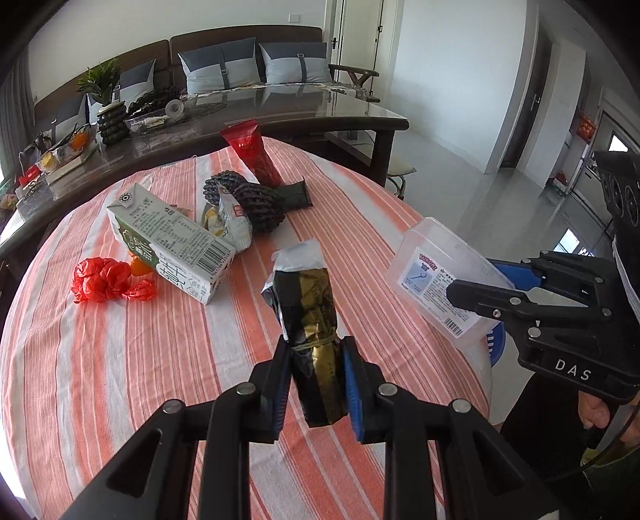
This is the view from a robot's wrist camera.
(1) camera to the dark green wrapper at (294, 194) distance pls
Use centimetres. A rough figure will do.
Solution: Roughly 28 cm.
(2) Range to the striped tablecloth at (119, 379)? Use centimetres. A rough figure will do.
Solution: Its depth is about 14 cm.
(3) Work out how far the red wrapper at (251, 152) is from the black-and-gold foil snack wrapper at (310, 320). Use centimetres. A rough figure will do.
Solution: Around 21 cm, point to point.
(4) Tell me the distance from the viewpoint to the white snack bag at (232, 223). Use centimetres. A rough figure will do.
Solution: The depth is 20 cm.
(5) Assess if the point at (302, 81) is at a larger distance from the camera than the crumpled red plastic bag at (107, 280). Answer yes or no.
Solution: Yes.
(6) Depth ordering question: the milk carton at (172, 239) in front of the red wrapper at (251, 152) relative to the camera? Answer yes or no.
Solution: Yes.
